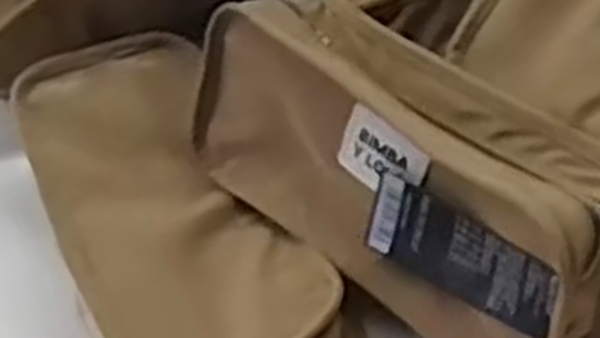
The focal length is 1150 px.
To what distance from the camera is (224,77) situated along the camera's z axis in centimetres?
49.1

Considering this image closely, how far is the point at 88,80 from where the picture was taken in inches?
20.39

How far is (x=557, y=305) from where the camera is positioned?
1.308 feet

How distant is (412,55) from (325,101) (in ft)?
0.130

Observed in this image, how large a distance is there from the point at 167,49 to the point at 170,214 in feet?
0.288

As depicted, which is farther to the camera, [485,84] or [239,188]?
[239,188]

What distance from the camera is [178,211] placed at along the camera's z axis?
0.489m

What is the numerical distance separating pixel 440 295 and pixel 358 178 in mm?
55

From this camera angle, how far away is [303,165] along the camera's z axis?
1.555ft

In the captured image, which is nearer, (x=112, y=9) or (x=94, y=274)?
(x=94, y=274)

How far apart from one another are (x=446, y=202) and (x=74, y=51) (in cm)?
20.1

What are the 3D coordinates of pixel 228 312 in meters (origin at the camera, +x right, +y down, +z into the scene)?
(-0.027, 0.055, 0.447)

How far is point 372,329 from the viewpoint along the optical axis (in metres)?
0.473

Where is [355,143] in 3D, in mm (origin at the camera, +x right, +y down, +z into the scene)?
(22, -10, 450)

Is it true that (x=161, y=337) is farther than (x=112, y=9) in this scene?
No

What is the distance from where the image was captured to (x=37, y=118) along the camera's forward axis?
50.2 cm

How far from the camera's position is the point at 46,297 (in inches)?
19.87

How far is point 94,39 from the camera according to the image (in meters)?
0.536

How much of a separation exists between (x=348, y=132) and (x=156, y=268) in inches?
3.64

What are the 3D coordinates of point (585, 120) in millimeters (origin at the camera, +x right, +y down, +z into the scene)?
(108, -18, 428)

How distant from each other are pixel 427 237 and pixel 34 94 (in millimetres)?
189
